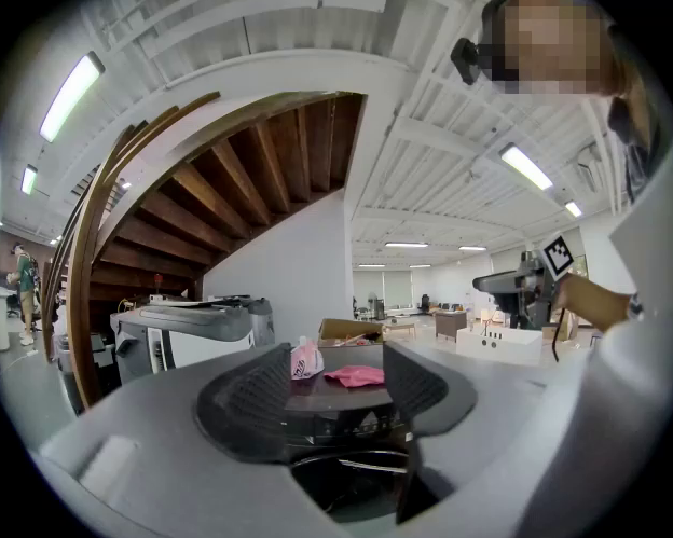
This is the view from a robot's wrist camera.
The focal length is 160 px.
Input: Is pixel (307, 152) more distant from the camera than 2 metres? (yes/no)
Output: no
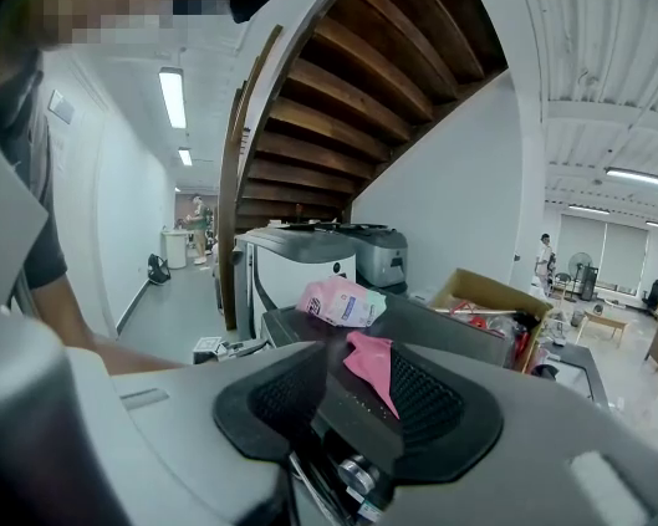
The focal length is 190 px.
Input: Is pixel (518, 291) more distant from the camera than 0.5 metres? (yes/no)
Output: yes
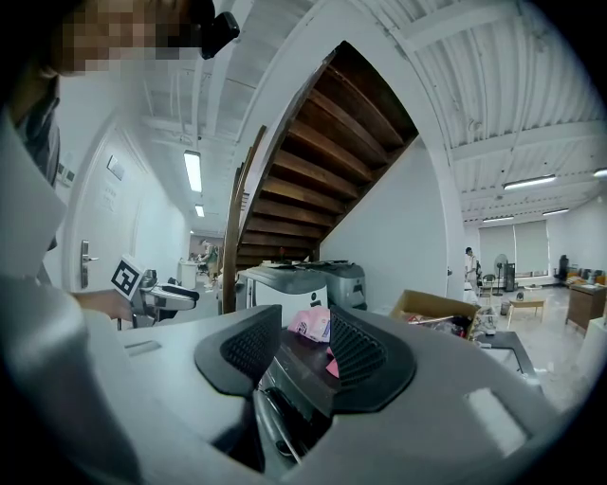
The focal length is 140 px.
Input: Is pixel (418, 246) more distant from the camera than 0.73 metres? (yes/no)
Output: yes
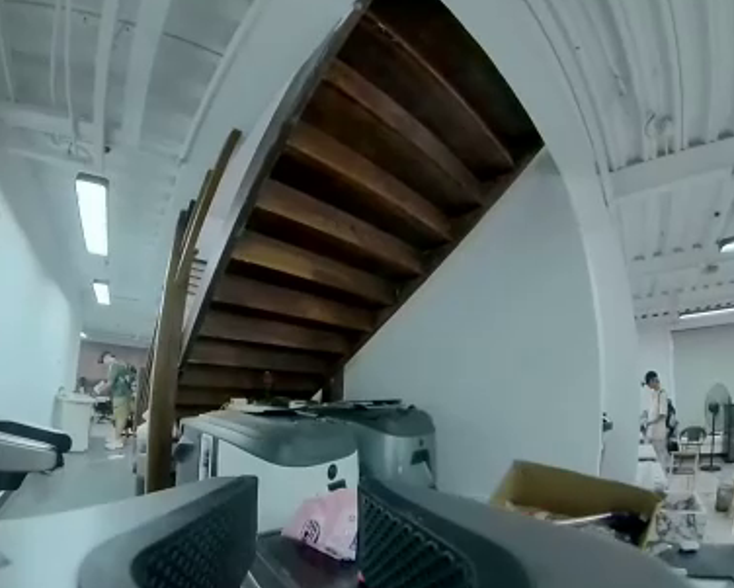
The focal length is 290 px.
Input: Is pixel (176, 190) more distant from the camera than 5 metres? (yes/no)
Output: no
